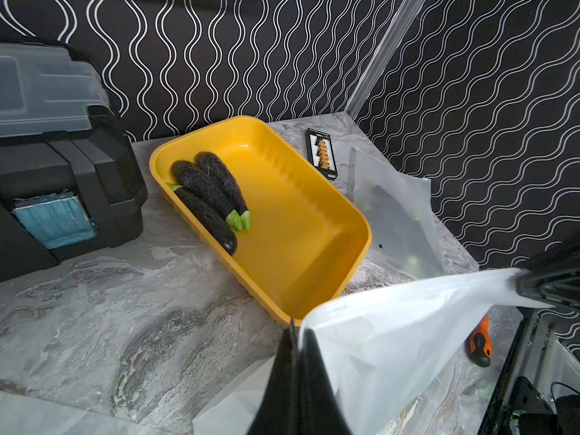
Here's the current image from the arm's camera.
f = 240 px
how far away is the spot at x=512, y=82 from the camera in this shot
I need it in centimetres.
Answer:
Its depth is about 48.6 centimetres.
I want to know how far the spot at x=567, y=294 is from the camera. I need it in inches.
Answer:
The spot at x=567, y=294 sits about 7.0 inches away.
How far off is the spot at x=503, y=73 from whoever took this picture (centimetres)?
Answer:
Roughly 49.4 centimetres from the viewpoint.
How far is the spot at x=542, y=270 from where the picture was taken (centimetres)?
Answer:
The spot at x=542, y=270 sits about 17.8 centimetres away.
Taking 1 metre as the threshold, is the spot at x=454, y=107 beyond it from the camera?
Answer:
no
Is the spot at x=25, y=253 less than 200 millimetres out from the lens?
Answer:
no
